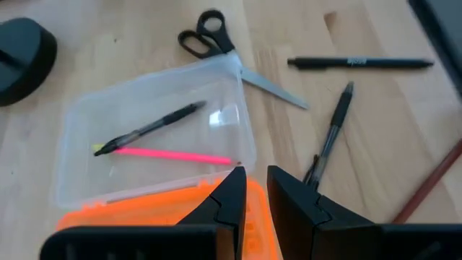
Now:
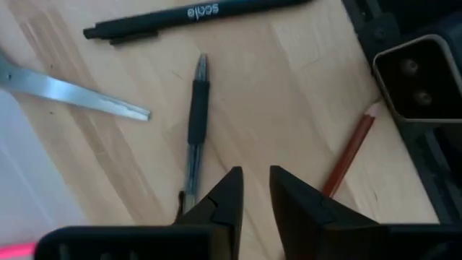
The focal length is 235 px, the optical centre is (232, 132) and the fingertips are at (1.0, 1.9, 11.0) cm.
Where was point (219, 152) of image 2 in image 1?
[347, 137]
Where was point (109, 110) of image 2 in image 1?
[283, 97]
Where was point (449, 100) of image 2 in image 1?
out of view
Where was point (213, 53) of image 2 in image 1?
[357, 83]
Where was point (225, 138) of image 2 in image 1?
[353, 131]
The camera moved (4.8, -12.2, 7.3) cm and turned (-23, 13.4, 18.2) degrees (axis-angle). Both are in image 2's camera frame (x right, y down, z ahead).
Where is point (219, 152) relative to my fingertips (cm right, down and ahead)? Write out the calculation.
Same point in image 1: (347, 137)
Lens distortion: small
Without the rotation = (347, 137) rotated by (23, -13.4, -18.2) degrees = (274, 13)
Parallax in y = 13 − 152 = -139 px
Pixels from centre = 13 − 132 = -119 px
Depth = (focal length × move down − pixels from centre × move ahead) ÷ parallax = (235 × (-12.2) − (-119) × 7.3) ÷ (-139) = (-2867 − (-868.7)) ÷ (-139) = -1998.3 ÷ (-139) = 14.4 cm
Right of the camera = (x − centre x) × depth ÷ focal length = (219 − 232) × 14.4 ÷ 235 = -0.8 cm
Down from the camera = (y − centre y) × depth ÷ focal length = (152 − 132) × 14.4 ÷ 235 = 1.2 cm
From the fingertips = (right, down, depth) − fingertips = (-0.8, 1.2, 14.4) − (1.0, 1.9, 11.0) = (-1.8, -0.7, 3.4) cm
Is that point where the fingertips would close? no
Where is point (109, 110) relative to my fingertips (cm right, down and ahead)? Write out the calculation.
Same point in image 1: (283, 97)
Lens distortion: small
Without the rotation = (283, 97) rotated by (23, -13.4, -18.2) degrees = (199, -17)
Parallax in y = -17 − 110 = -127 px
Pixels from centre = -17 − 132 = -149 px
Depth = (focal length × move down − pixels from centre × move ahead) ÷ parallax = (235 × (-12.2) − (-149) × 7.3) ÷ (-127) = (-2867 − (-1087.7)) ÷ (-127) = -1779.3 ÷ (-127) = 14.0 cm
Right of the camera = (x − centre x) × depth ÷ focal length = (109 − 232) × 14.0 ÷ 235 = -7.3 cm
Down from the camera = (y − centre y) × depth ÷ focal length = (110 − 132) × 14.0 ÷ 235 = -1.3 cm
From the fingertips = (right, down, depth) − fingertips = (-7.3, -1.3, 14.0) − (1.0, 1.9, 11.0) = (-8.3, -3.2, 3.0) cm
Is that point where the fingertips would close? no
